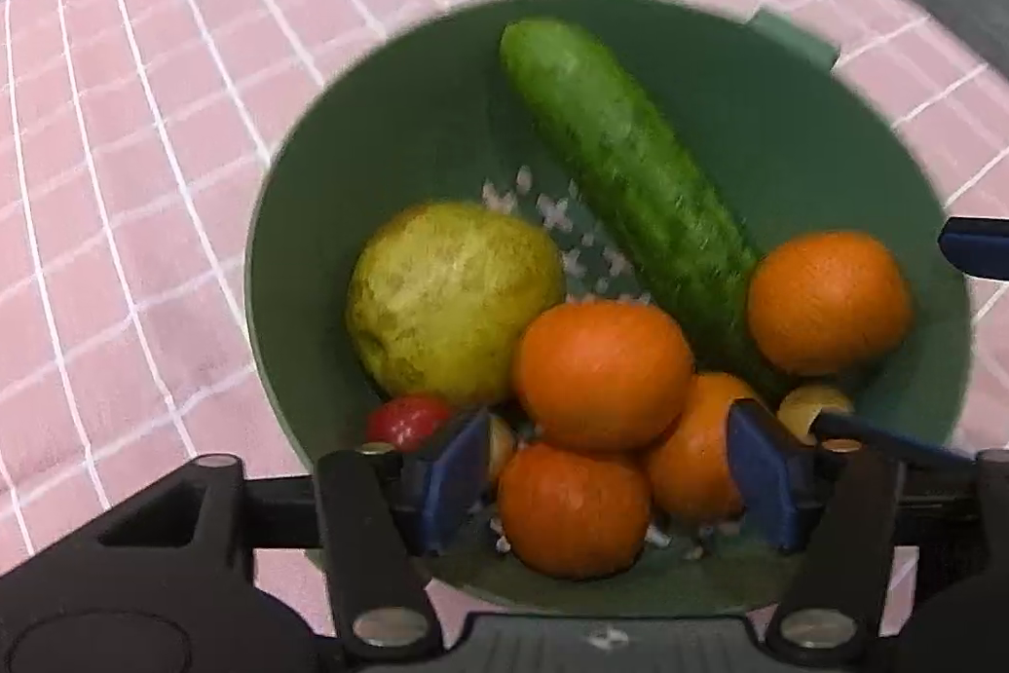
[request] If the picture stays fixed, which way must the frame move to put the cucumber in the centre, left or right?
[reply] right
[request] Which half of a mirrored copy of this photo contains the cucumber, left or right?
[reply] left
